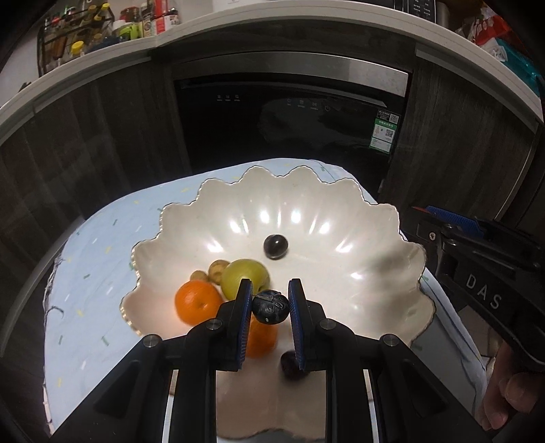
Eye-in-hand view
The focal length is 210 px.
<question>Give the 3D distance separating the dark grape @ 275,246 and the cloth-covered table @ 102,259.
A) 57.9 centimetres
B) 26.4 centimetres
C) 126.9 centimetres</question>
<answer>B</answer>
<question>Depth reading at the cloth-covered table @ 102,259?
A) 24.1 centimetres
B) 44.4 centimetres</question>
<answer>A</answer>
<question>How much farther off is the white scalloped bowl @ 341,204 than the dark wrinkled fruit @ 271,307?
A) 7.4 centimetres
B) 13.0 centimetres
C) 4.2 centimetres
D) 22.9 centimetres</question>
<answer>B</answer>
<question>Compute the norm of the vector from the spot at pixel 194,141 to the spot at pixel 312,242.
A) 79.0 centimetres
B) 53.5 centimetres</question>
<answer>B</answer>
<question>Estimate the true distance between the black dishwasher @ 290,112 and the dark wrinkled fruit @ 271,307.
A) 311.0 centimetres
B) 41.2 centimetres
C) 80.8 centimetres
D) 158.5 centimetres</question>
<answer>B</answer>
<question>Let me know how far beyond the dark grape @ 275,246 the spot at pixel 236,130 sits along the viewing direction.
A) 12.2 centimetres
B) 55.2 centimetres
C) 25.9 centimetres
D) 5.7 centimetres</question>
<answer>C</answer>
